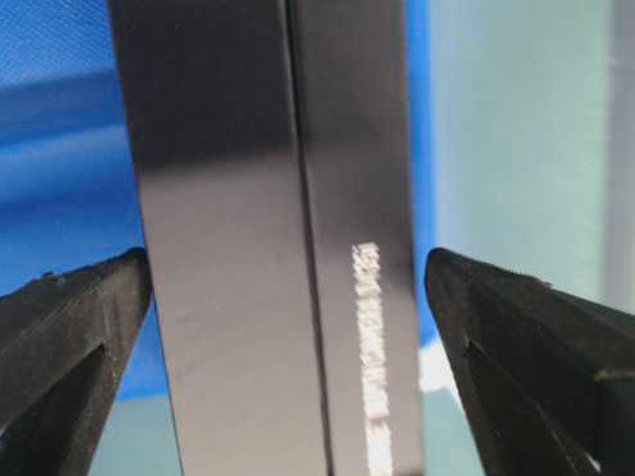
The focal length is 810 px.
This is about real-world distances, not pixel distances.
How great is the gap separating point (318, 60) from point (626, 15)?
154 mm

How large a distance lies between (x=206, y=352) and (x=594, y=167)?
168 mm

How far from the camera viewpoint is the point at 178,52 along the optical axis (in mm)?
136

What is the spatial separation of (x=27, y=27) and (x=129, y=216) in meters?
0.060

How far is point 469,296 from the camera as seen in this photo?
140 millimetres

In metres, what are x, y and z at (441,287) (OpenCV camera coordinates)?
(0.024, 0.009, 0.156)

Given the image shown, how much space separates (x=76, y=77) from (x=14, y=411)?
14.4 cm

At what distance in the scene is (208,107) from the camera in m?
0.139

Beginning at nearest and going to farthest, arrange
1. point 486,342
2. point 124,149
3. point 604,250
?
point 486,342, point 124,149, point 604,250

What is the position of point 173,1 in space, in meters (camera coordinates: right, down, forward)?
(-0.024, -0.039, 0.133)

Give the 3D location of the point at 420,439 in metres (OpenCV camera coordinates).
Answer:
(0.021, 0.042, 0.169)

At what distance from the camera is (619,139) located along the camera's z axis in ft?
0.886

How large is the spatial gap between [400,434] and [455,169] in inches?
4.33

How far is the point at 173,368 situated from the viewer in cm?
15.4

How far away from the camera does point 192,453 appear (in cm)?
16.1

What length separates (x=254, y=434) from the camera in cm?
16.2

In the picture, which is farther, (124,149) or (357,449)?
(124,149)

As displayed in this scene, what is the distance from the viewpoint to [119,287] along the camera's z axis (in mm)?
145

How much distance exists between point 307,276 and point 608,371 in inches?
2.61

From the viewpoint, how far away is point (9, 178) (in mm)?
231

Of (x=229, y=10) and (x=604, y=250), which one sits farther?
(x=604, y=250)

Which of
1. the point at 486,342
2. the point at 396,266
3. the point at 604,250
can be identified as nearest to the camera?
the point at 486,342

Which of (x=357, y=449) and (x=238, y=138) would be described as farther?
(x=357, y=449)
